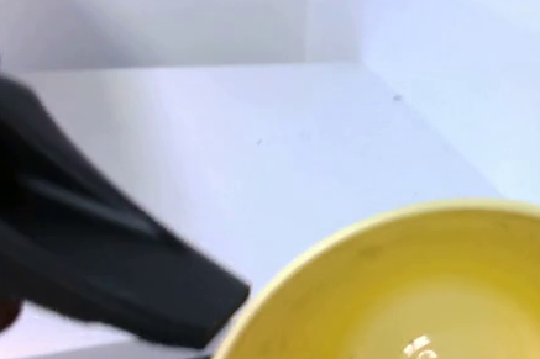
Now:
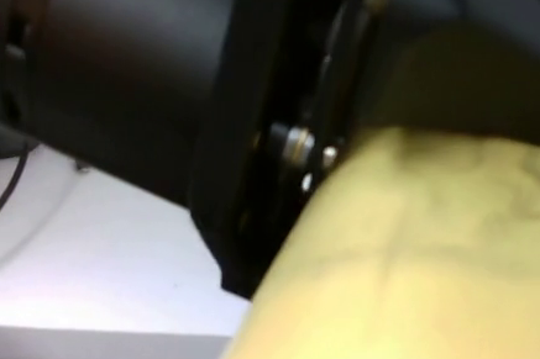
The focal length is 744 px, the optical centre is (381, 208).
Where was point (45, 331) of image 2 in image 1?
out of view
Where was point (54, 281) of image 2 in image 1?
out of view
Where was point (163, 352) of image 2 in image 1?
out of view
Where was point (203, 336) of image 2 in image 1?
[102, 344]
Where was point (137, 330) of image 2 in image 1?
[38, 352]
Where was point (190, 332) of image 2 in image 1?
[89, 343]
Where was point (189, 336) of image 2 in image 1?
[89, 347]
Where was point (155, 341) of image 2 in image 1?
out of view
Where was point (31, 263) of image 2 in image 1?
out of view
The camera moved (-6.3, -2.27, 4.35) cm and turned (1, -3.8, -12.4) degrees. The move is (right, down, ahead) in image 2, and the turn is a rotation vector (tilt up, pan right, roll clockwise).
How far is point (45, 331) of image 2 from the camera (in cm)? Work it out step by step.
In image 1: out of view, so can't triangulate
Depth ≈ 52.7 cm
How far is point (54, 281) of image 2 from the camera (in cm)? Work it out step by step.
In image 1: out of view, so can't triangulate
Depth ≈ 54.9 cm
